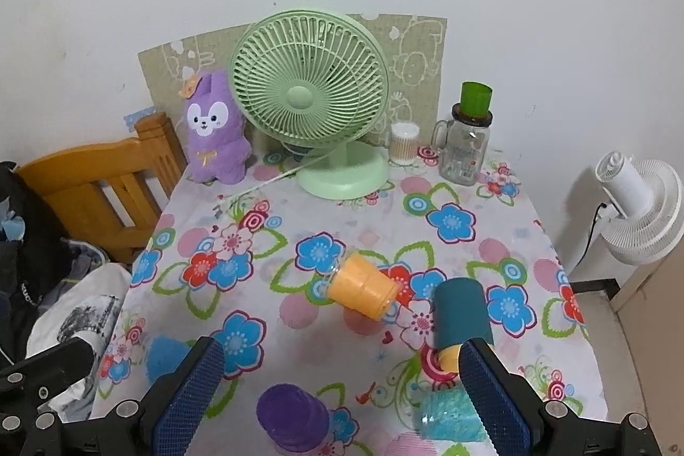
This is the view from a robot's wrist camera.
[request] Dragging the mouse pointer from the orange cup @ [359, 286] to the purple plush toy in this image, which way would it move, left or right? Answer in JSON.
[reply] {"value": "left"}
[request] Would a block dropped immediately to the image-right of the green lid crowd the space between the green lid and the purple plush toy? Answer in JSON.
[reply] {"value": "no"}
[request] Would the purple cup @ [294, 418] need a longer hook than the purple plush toy to pull it in to the camera? Answer in JSON.
[reply] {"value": "no"}
[request] Which side of the green lid, right or left as the camera sees it, would you poke so that it slides farther from the purple cup @ [294, 418]? Answer in JSON.
[reply] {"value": "left"}
